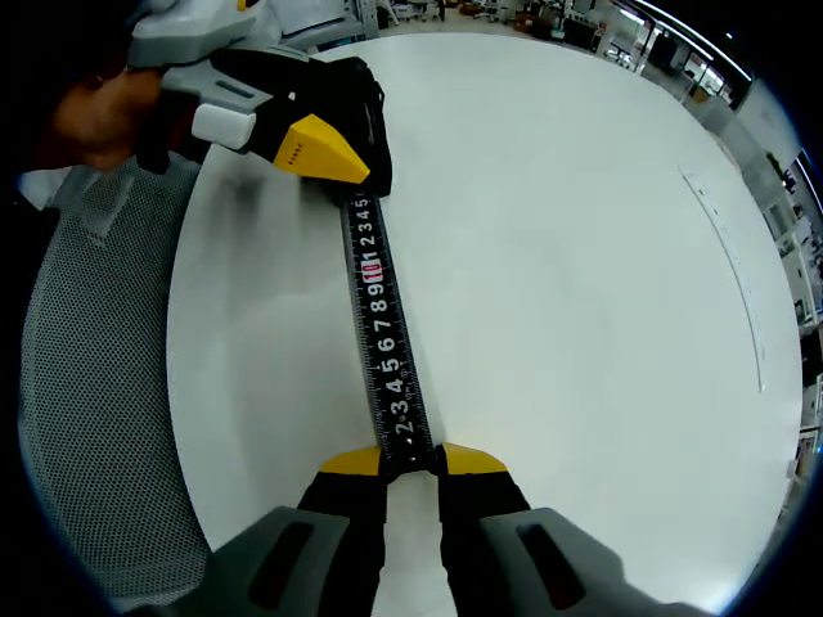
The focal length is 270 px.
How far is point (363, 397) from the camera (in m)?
0.133
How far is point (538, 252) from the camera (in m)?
0.152
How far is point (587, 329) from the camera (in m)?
0.138
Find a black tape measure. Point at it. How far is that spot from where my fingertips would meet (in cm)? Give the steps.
Where the fingertips would meet: pixel (424, 441), depth ≈ 12.5 cm
Black tape measure: pixel (392, 386), depth ≈ 11.9 cm
Forward = object depth − fingertip depth = 11.9 − 12.5 = -0.6 cm
Right of the fingertips ≈ -1.4 cm
Down from the fingertips ≈ -3.1 cm
Straight-line distance = √(forward² + right² + down²) = √((-0.6)² + (-1.4)² + (-3.1)²) = 3.5 cm
